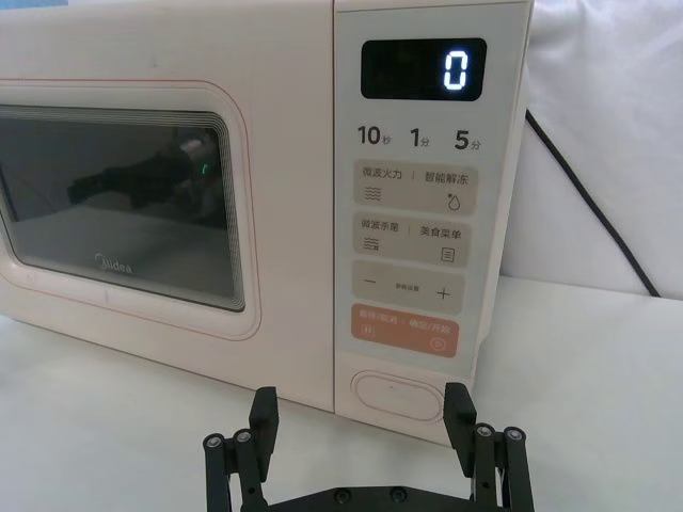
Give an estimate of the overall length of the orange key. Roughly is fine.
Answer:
around 59 millimetres
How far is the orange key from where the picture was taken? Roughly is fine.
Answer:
around 231 millimetres
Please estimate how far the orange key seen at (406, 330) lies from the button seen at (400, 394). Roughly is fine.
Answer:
around 46 millimetres
